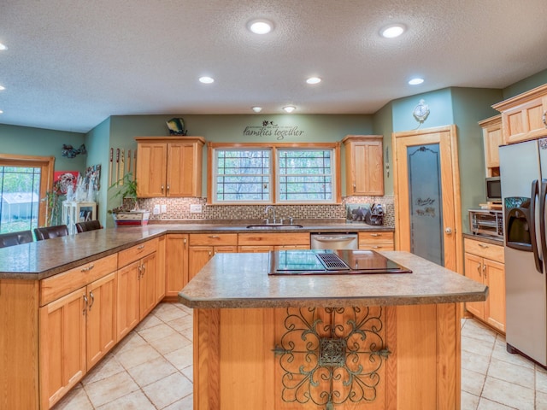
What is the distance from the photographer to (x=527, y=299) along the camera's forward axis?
7.21 feet

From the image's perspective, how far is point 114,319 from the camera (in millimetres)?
2305

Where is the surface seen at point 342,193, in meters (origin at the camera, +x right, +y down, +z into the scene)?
(1.06, -0.18, 4.20)

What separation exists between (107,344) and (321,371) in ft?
5.99

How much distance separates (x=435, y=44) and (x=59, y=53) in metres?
3.34

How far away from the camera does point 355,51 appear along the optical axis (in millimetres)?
2455

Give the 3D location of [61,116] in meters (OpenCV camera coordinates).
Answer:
(-3.29, -1.38, 4.23)

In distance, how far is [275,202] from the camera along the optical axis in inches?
165

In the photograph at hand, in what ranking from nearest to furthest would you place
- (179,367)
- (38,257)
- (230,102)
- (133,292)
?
1. (38,257)
2. (179,367)
3. (133,292)
4. (230,102)

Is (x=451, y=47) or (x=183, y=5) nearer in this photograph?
(x=183, y=5)

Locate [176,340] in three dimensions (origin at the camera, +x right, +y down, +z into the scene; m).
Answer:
(-0.93, 1.29, 2.60)

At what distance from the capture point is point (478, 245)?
9.27 feet

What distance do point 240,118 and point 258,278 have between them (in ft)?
11.1

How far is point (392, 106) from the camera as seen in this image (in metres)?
3.62

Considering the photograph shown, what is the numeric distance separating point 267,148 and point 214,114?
0.95 meters

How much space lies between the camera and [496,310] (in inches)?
103

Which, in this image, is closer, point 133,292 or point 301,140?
point 133,292

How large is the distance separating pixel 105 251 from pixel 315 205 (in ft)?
9.44

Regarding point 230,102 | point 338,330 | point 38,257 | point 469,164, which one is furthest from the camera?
point 230,102

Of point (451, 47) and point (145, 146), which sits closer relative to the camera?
point (451, 47)

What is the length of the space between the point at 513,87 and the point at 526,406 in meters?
3.16

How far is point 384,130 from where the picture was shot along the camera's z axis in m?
3.86

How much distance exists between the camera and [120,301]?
2.40 meters
